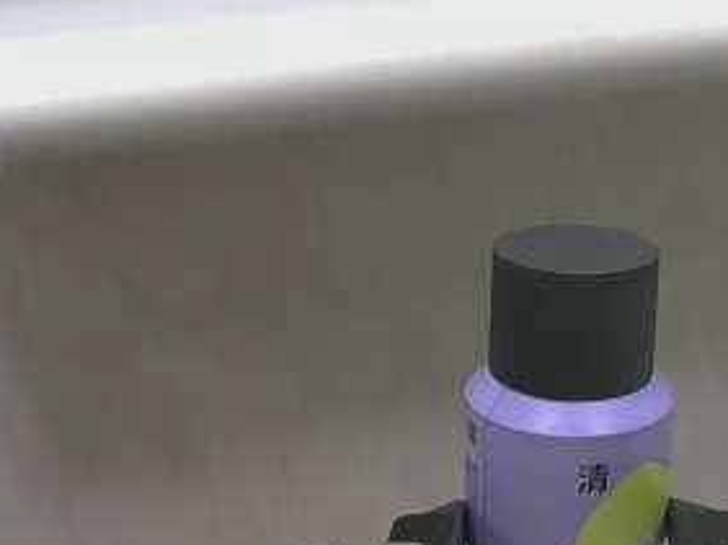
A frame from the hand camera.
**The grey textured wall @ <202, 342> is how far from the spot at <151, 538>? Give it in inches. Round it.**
Straight line: 3 in.

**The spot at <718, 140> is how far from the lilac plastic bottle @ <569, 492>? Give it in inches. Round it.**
Straight line: 12 in.

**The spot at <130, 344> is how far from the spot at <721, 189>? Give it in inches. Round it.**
Straight line: 10 in.

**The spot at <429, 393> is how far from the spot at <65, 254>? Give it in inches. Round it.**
Straight line: 6 in.

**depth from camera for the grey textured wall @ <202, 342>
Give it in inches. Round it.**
I'd say 16 in.

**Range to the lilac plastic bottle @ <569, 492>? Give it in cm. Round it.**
18 cm from the camera.

